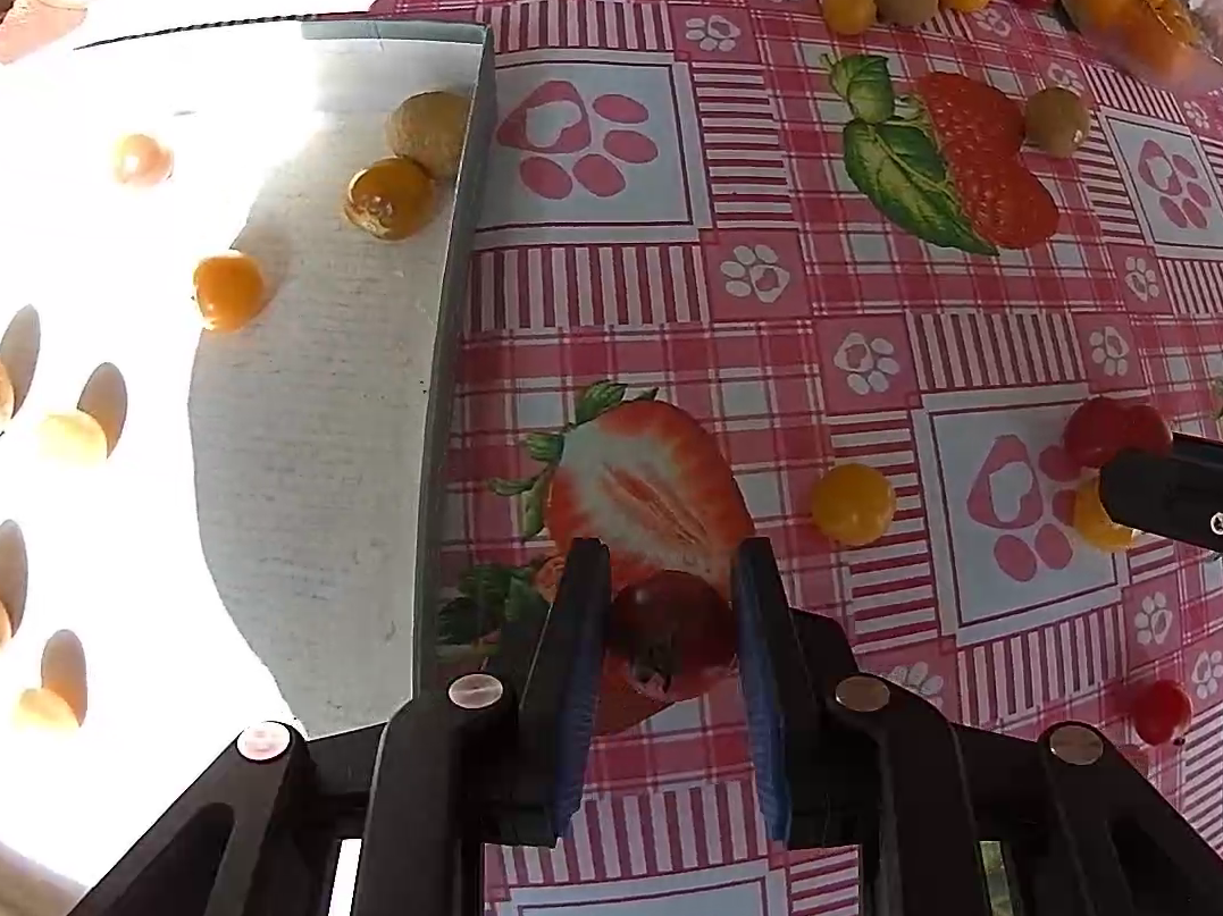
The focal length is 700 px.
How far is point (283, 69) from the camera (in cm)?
17.5
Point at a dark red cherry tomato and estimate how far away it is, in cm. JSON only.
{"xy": [671, 623], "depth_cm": 16.3}
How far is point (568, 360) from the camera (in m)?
0.181
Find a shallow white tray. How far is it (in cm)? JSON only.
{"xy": [461, 241], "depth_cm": 16.0}
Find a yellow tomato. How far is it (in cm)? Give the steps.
Position in the image: (853, 504)
Opposite edges: (853, 463), (853, 548)
Span in the image = 548 - 463 = 85 px
True span ≈ 2.2 cm
Distance from the camera = focal length * true span / span in the image = 700 * 2.2 / 85 = 18.1 cm
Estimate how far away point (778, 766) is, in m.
0.072
